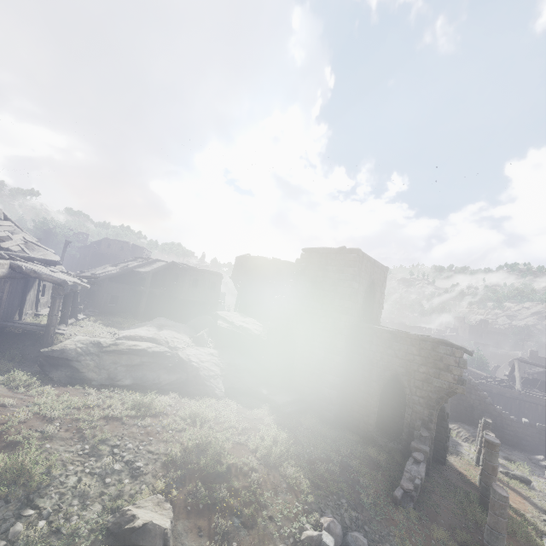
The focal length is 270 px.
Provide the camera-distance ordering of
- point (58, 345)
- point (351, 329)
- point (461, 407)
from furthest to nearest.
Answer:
point (461, 407) > point (351, 329) > point (58, 345)

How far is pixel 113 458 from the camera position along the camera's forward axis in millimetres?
8305

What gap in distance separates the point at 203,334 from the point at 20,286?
34.4 ft

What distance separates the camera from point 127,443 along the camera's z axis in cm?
904

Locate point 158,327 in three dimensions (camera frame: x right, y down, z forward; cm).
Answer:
(-808, 381, 1922)

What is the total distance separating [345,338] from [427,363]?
14.5 ft

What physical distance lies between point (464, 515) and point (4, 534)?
15666mm

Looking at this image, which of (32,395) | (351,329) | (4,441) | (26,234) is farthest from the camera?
(26,234)

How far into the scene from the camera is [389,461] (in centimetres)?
1331

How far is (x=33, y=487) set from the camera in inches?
264

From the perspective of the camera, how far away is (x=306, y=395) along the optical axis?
1725 cm

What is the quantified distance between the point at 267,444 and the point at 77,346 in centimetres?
1009

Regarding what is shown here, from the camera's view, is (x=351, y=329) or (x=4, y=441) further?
(x=351, y=329)

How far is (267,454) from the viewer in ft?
34.0

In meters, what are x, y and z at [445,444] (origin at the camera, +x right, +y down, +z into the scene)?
(10.01, 9.96, 15.81)

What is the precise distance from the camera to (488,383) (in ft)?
98.1

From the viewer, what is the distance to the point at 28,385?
10898 mm

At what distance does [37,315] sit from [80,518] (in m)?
15.1

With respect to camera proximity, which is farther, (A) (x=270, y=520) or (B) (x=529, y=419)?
(B) (x=529, y=419)

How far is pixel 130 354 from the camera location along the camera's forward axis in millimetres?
14359

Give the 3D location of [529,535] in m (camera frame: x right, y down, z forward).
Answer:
(10.85, 11.10, 11.55)

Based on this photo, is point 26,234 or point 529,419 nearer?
point 26,234

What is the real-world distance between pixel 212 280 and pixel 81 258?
140 feet
